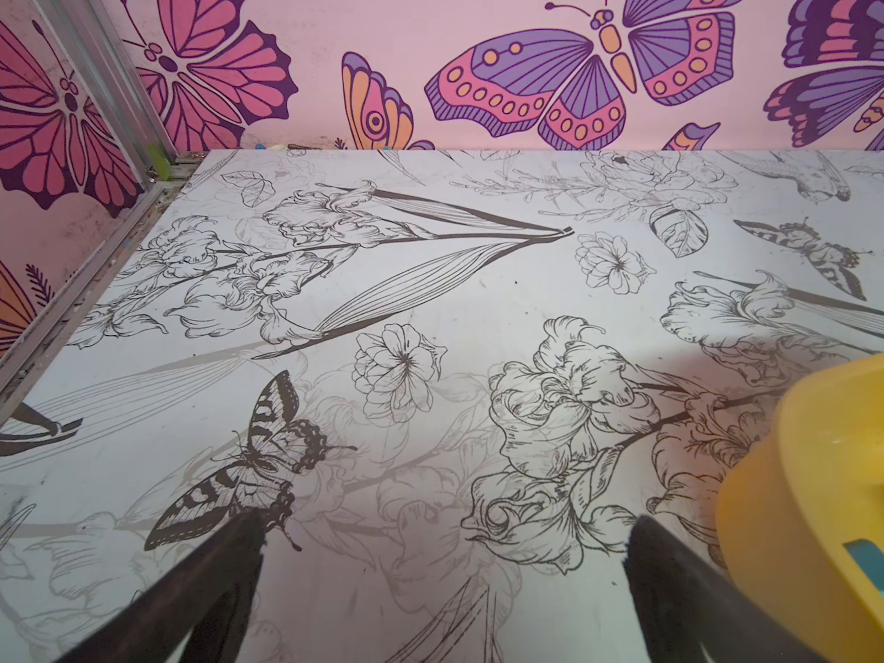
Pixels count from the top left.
From the hand's current position, the yellow tray located at <870, 463> is to the right.
The forward offset of the yellow tray located at <870, 463> from the gripper's fingertips along the gripper's axis is 7.1 centimeters.
